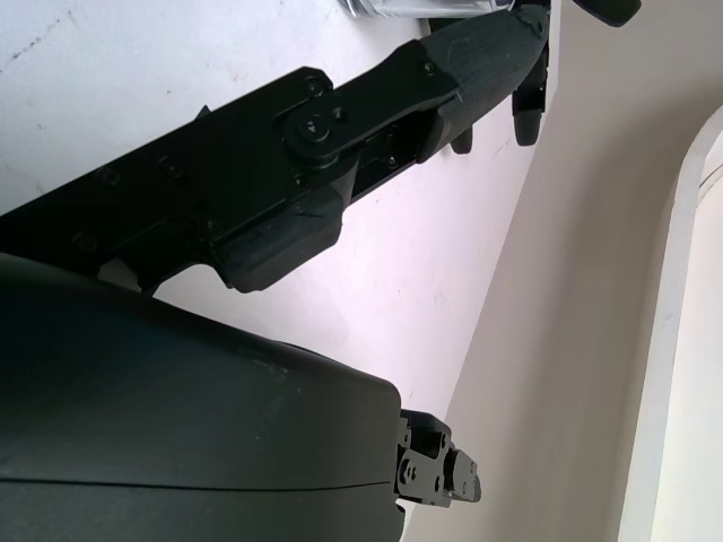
the depth at the surface at (101, 59), in m?
Answer:
0.147
Which is more close to camera, the surface at (124, 108) or the surface at (11, 164)?
Answer:
surface at (11, 164)
Quick sanity check: the surface at (598, 86) more than 0.4 m out from the camera?
Answer:
yes
Depth to the surface at (229, 68), please. (Unit: m)
Answer:
0.194
Could you tell me how far apart the surface at (11, 164) and the surface at (124, 108) really are, in m?
Answer:
0.042
What's the camera's distance to the surface at (266, 41), in m?
Answer:
0.209
